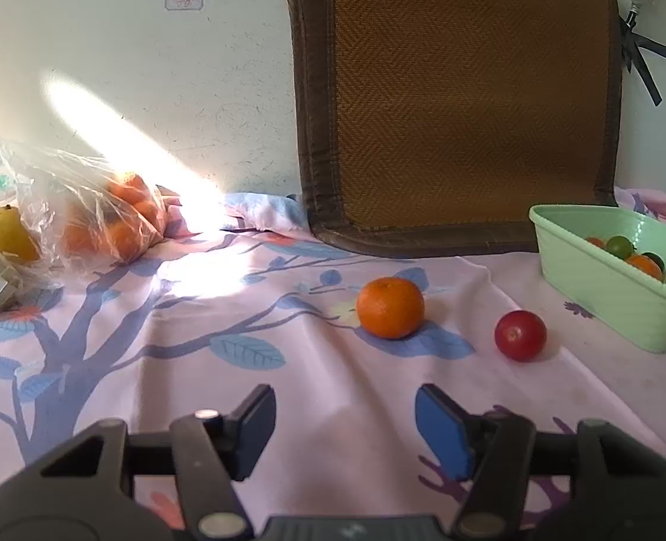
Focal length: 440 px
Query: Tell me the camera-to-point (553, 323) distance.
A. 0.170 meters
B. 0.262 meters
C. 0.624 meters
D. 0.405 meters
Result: B
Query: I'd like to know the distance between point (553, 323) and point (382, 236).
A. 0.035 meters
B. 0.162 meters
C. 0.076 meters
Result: B
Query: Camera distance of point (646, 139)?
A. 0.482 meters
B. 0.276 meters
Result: A
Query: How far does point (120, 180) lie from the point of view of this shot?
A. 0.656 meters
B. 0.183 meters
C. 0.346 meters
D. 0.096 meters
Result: C
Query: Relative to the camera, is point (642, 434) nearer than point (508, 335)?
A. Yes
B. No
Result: A
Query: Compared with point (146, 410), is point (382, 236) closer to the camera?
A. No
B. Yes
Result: A
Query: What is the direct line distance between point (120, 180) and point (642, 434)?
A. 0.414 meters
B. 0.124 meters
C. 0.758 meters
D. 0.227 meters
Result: A
